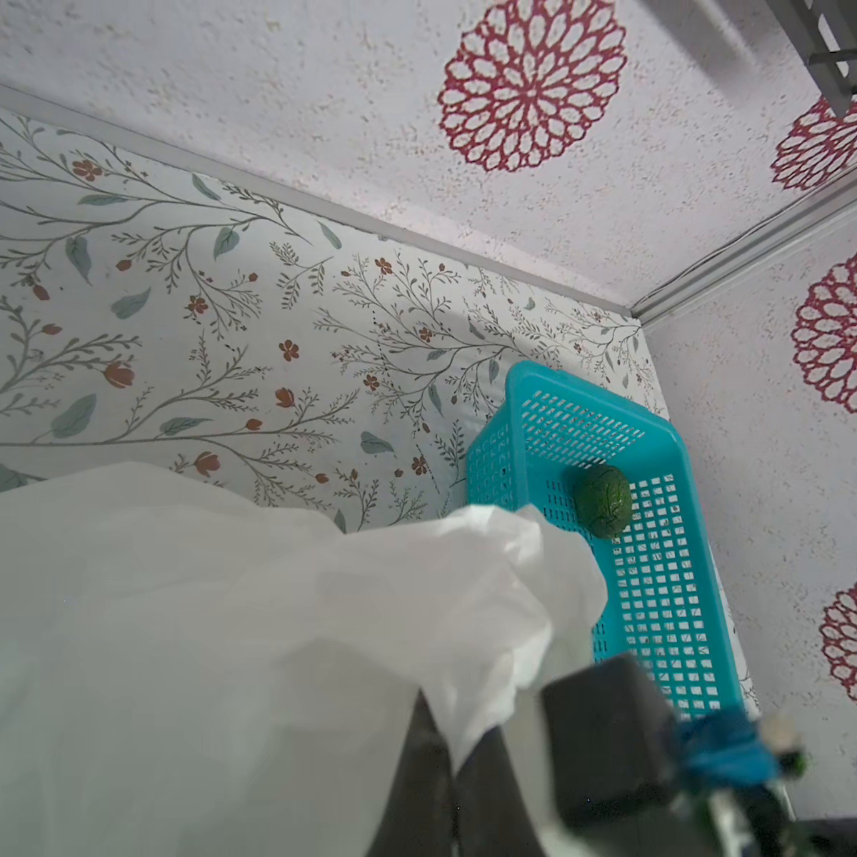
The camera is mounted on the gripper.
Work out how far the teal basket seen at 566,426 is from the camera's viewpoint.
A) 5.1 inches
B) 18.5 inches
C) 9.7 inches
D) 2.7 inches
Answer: B) 18.5 inches
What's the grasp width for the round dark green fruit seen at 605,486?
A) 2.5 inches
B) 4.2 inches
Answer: A) 2.5 inches
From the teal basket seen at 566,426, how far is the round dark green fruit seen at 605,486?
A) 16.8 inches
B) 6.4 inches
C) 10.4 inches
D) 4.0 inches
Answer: D) 4.0 inches
